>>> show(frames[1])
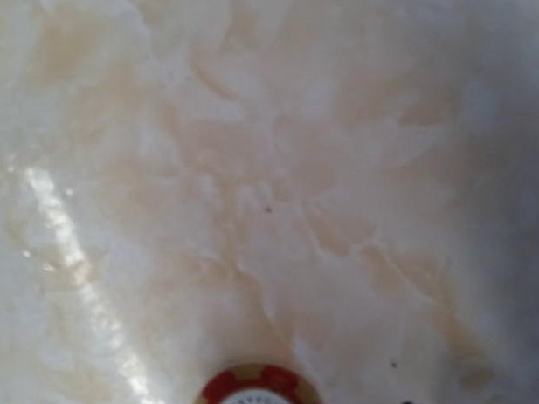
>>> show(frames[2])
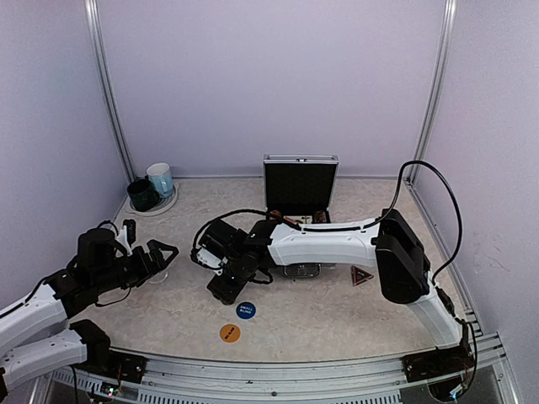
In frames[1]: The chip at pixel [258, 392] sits 4.9 in from the camera.
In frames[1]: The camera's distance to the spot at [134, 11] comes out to 5.2 in.
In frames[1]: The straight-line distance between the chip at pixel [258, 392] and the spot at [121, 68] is 4.2 in.
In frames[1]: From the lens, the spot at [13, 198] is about 5.1 in away.
